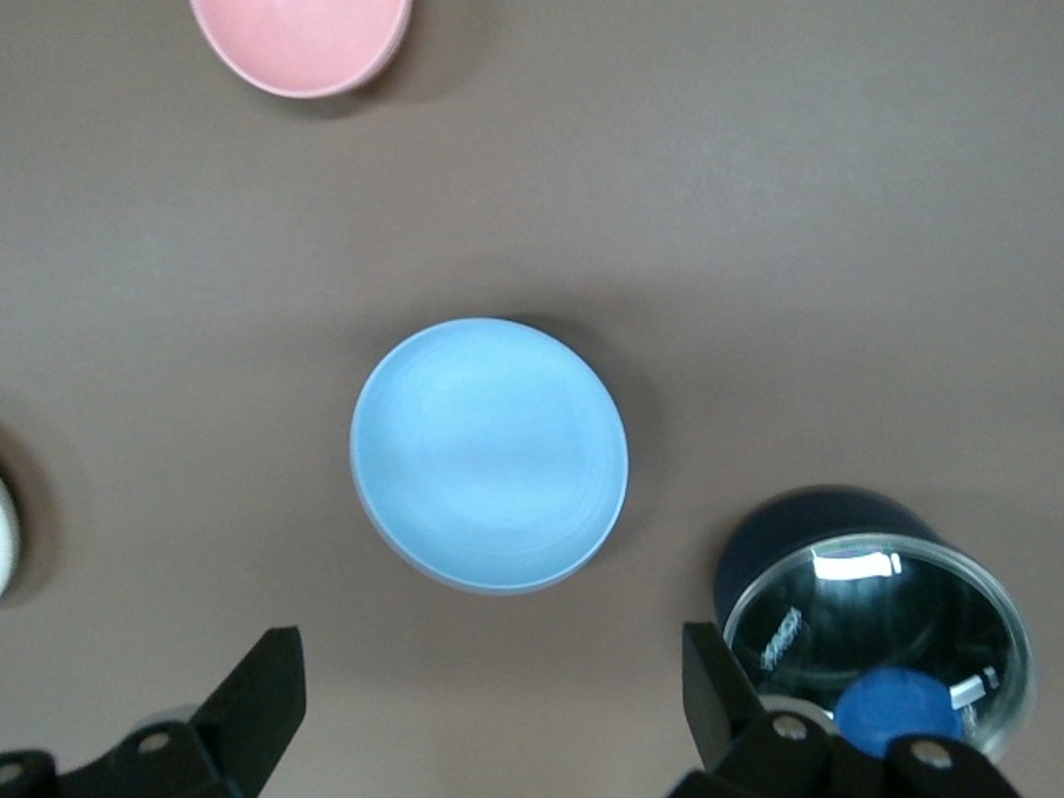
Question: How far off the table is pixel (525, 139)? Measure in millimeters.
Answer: ~0 millimetres

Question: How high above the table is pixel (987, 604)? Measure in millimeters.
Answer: ~92 millimetres

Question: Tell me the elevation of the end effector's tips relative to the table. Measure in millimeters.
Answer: ~305 millimetres

